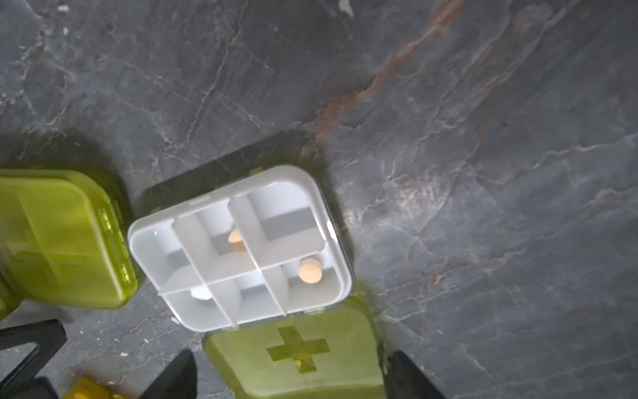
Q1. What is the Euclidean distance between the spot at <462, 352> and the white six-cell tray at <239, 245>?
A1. 13.6 cm

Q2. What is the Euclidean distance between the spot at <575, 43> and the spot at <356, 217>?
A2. 9.4 cm

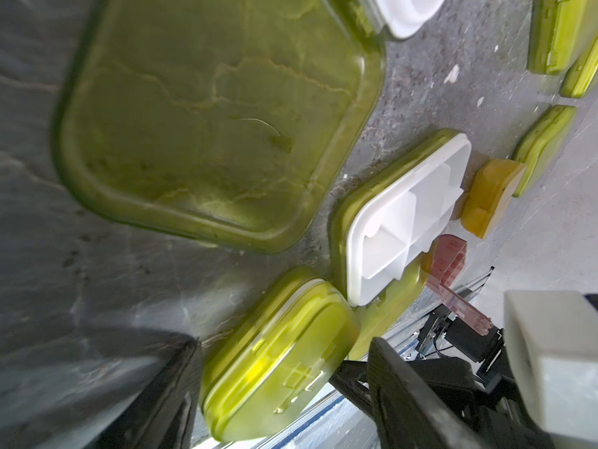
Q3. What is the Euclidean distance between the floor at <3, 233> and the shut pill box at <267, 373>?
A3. 8.6 cm

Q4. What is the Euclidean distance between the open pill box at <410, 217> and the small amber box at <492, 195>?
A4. 14.3 cm

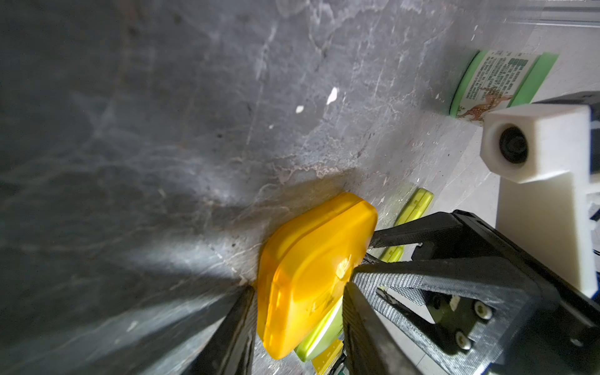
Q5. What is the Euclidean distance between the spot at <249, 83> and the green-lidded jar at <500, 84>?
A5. 22.6 cm

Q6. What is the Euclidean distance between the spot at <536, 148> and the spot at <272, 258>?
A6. 13.0 cm

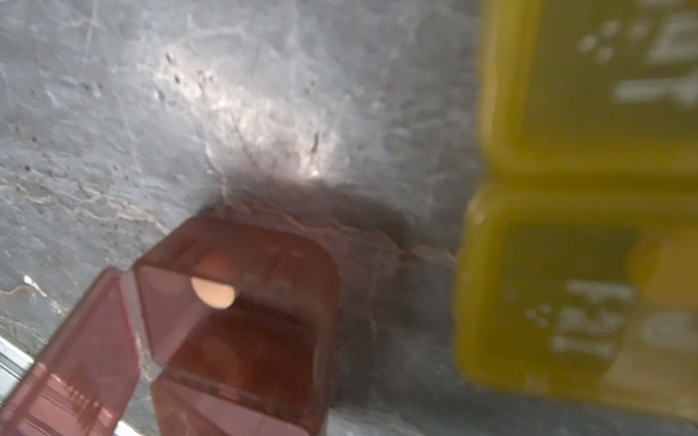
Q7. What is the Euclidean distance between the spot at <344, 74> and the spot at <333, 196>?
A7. 2.1 cm

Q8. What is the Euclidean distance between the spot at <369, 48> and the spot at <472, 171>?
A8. 2.5 cm

